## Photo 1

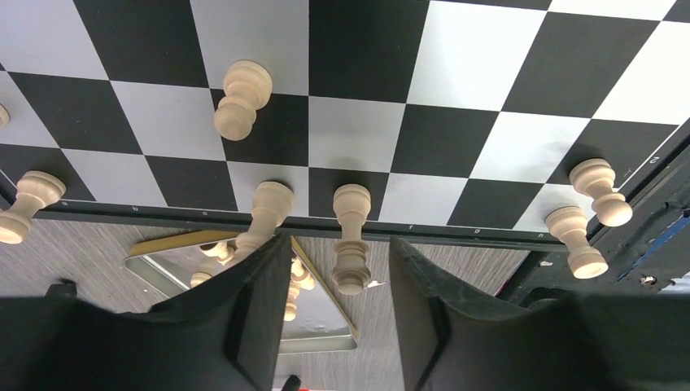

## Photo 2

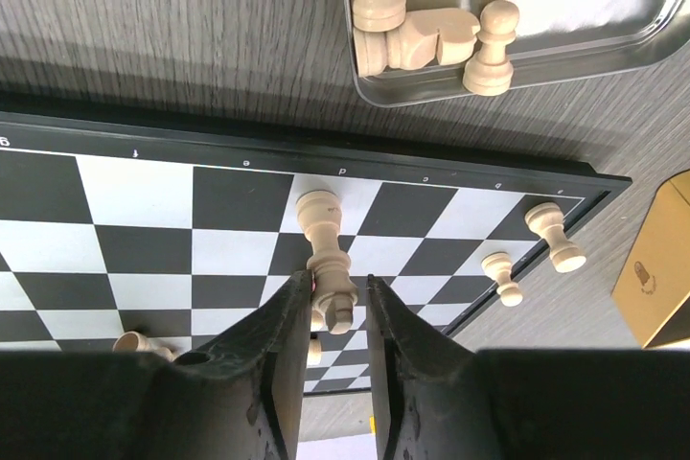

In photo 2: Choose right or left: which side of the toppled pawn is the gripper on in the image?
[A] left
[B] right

[A]

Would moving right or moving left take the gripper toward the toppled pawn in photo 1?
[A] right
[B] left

[A]

